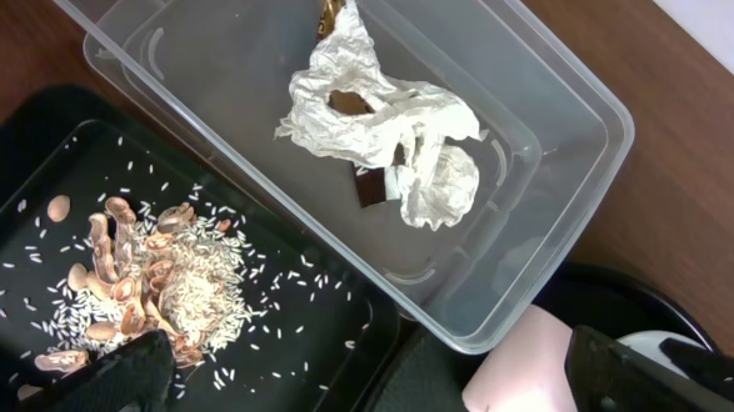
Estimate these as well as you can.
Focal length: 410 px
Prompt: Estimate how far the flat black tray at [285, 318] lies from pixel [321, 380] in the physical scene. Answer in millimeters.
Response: 51 millimeters

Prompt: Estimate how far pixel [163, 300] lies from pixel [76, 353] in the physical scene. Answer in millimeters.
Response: 61 millimeters

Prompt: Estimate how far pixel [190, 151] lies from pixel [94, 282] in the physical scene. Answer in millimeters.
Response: 108 millimeters

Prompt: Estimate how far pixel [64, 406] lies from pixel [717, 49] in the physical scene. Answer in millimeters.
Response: 569 millimeters

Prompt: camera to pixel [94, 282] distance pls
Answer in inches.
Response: 11 inches

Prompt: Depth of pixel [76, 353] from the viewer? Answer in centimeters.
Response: 26 centimeters

